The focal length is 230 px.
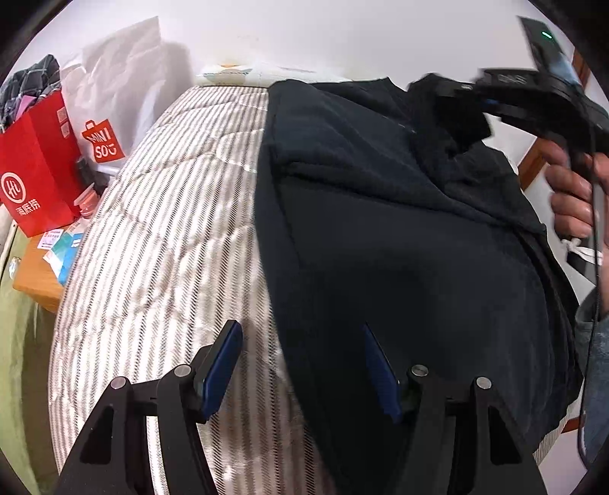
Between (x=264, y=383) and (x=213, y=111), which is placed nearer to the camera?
(x=264, y=383)

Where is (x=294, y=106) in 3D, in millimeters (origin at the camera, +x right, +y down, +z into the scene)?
(-9, -185, 229)

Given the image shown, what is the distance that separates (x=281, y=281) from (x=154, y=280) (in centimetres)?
8.2

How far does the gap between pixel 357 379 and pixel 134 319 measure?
0.13 meters

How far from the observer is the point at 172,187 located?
0.17 m

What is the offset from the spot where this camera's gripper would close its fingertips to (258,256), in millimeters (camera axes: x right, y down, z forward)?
(-28, -41, 21)

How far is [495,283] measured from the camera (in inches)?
7.10

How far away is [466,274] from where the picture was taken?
0.18 m

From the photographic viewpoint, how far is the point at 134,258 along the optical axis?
0.13 meters

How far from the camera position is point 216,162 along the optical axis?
194 mm

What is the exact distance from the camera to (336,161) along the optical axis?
0.18 metres

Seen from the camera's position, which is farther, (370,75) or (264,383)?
(370,75)

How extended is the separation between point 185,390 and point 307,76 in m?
0.45

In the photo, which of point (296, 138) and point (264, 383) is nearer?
point (264, 383)

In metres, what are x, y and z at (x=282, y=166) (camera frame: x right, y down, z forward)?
(-0.016, -0.078, 0.172)

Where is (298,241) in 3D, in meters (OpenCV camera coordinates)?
(-0.002, -0.015, 0.150)

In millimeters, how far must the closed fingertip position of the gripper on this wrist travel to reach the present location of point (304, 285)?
24

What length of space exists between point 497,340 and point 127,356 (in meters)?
0.27

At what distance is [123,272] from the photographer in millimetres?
123

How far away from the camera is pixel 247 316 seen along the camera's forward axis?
12.9cm

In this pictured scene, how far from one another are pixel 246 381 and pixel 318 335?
0.05 metres

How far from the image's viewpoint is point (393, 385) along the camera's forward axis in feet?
0.23

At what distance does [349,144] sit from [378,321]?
16.7cm

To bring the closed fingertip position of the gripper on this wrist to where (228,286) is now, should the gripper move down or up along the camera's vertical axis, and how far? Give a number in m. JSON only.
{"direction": "up", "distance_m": 0.022}

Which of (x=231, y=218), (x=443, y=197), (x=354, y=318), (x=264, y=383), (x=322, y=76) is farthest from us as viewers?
(x=322, y=76)

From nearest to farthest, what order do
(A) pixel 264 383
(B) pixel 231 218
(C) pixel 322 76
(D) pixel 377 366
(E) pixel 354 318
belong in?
(D) pixel 377 366 < (A) pixel 264 383 < (E) pixel 354 318 < (B) pixel 231 218 < (C) pixel 322 76

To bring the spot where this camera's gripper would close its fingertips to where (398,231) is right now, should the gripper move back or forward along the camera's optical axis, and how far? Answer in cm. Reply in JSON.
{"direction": "forward", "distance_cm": 4.3}
